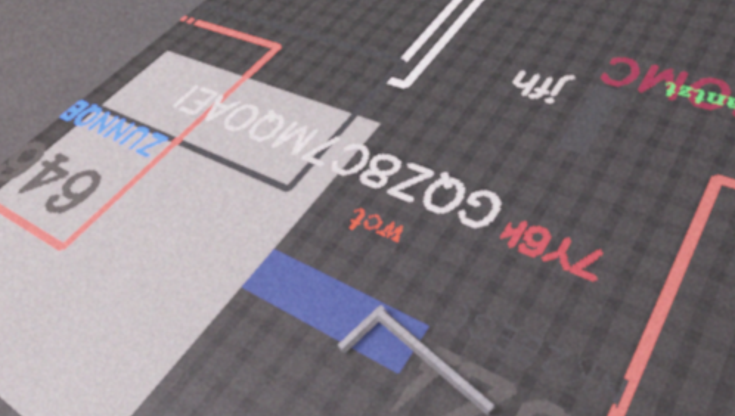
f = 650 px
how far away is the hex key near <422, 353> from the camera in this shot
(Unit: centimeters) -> 16.0 cm or so.
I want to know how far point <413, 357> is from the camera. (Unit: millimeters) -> 163 mm or so.
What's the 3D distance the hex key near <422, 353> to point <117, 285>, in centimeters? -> My estimate is 9.5 cm.
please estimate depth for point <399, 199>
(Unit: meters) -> 0.196 m or so.
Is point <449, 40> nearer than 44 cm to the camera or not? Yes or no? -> yes
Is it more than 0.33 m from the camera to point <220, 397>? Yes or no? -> no
